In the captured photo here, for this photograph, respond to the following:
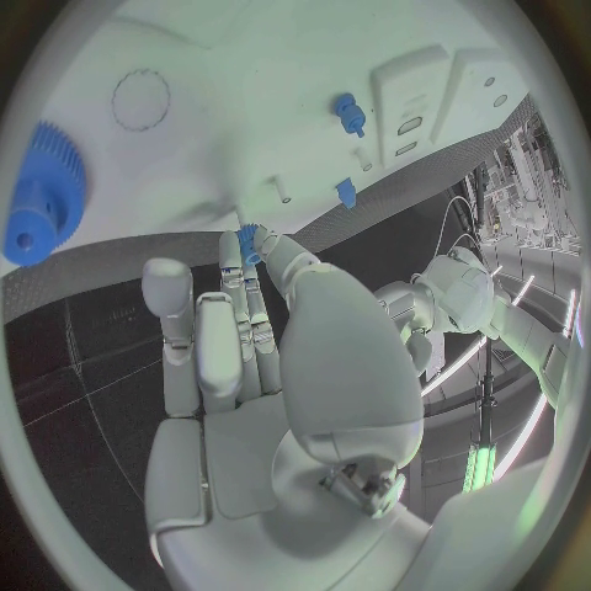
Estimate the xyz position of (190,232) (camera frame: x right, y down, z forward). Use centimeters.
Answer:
(-9.9, -5.0, 14.2)

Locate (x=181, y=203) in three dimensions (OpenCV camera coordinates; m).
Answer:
(-0.080, -0.054, 0.100)

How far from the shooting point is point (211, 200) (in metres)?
0.12

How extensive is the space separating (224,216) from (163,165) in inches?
3.32

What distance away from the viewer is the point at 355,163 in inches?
5.75

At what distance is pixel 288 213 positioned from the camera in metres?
0.21

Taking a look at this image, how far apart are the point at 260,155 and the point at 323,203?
148 mm

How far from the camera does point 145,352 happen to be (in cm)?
50.2

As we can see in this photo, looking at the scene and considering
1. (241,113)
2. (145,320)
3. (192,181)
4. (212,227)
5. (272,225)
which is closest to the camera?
(241,113)

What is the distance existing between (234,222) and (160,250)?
0.274 feet

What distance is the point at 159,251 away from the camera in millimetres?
140

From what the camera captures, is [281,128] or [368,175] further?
[368,175]

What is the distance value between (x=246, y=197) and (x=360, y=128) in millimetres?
102

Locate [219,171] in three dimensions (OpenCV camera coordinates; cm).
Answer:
(-4.7, -6.5, 9.3)

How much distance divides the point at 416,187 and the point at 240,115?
1.383 ft

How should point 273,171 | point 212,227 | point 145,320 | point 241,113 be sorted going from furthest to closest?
point 145,320
point 212,227
point 273,171
point 241,113

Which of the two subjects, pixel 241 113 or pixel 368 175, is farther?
pixel 368 175

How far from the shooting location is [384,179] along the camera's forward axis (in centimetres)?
20.6

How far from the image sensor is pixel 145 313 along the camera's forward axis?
0.52 metres

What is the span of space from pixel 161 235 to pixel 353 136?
0.18 metres

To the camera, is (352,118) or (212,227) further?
(212,227)

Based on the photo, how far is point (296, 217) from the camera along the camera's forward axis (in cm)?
23.6

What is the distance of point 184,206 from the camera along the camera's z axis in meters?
0.10
